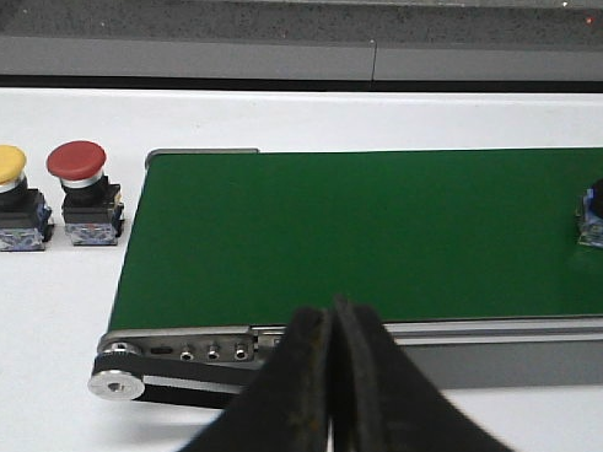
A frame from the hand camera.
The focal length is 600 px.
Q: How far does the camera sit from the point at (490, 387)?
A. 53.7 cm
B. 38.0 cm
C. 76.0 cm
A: B
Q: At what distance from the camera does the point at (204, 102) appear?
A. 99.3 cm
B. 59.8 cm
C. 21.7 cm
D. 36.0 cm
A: B
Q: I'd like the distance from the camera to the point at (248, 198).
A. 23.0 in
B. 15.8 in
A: B
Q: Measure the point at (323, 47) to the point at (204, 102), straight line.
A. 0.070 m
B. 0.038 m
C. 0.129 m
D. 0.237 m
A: C
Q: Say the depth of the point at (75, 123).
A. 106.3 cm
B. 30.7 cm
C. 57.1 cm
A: C
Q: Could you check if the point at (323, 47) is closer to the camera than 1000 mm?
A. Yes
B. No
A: A
